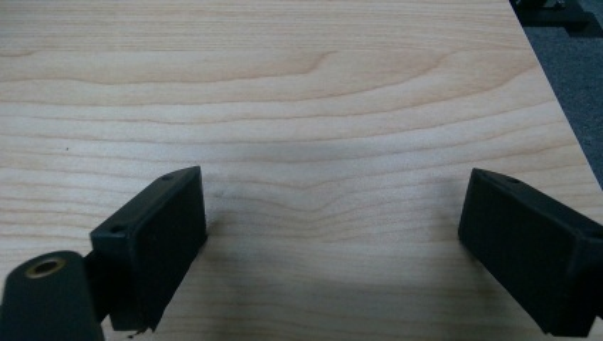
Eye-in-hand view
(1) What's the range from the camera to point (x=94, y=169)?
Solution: ~11.1 centimeters
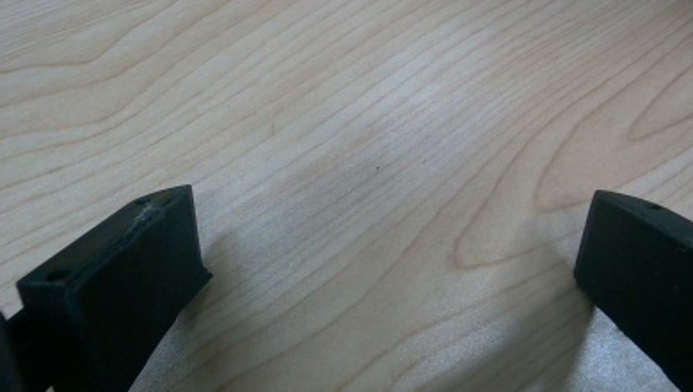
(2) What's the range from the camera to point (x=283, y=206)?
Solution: ~10.3 centimeters
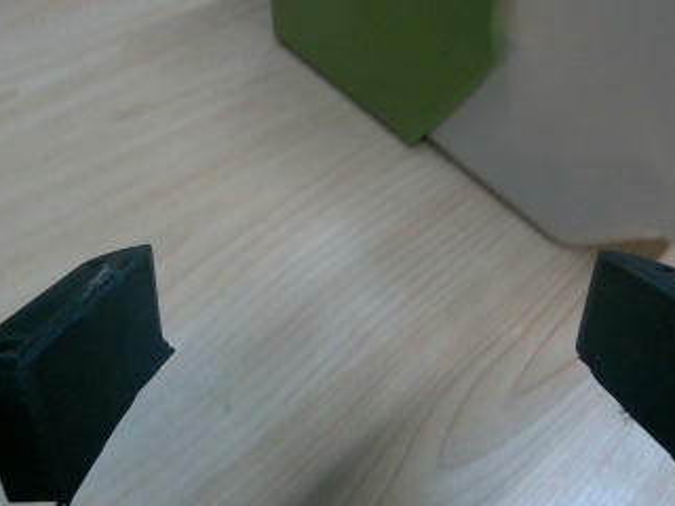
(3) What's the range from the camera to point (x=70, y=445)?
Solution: ~6.4 centimeters
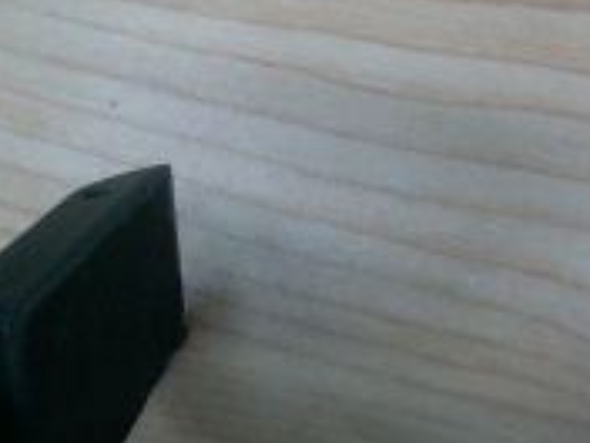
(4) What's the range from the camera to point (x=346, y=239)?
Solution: ~10.7 centimeters
